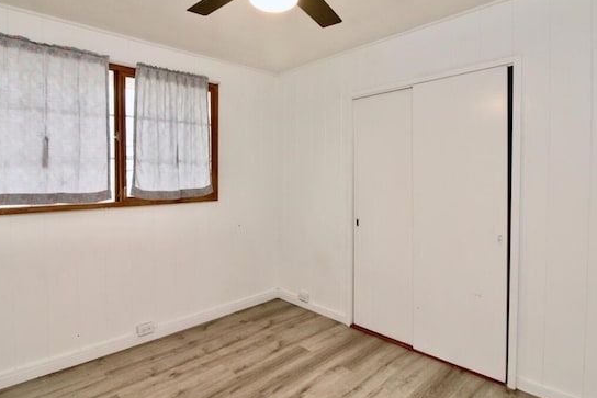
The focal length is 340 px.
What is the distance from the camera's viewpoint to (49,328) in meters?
2.45

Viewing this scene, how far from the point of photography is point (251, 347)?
2913 mm

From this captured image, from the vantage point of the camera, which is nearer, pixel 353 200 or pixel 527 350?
pixel 527 350

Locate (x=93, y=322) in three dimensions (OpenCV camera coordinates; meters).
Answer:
(-1.61, 0.97, 2.66)

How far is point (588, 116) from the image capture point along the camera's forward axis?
209 centimetres

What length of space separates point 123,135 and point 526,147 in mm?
2988

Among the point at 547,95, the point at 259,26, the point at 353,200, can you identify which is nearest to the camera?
the point at 547,95

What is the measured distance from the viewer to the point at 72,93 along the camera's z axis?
2436 millimetres

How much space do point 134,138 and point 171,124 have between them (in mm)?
346

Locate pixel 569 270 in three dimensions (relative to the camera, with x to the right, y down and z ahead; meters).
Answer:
(1.65, 0.43, 2.20)

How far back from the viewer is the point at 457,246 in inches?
103

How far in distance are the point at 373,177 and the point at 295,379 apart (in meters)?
1.76

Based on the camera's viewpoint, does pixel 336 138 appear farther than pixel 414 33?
Yes

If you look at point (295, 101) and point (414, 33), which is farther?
point (295, 101)

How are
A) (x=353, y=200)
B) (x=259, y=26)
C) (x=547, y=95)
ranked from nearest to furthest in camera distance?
(x=547, y=95), (x=259, y=26), (x=353, y=200)

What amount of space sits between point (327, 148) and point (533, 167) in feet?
5.71

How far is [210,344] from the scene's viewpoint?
293cm

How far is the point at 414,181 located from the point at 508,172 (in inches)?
25.7

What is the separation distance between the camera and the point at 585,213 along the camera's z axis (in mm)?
2133

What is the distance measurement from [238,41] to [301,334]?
266 cm

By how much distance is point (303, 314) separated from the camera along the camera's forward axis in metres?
3.62

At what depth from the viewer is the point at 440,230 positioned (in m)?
2.69

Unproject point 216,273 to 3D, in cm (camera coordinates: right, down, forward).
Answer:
(-84, 75, 347)
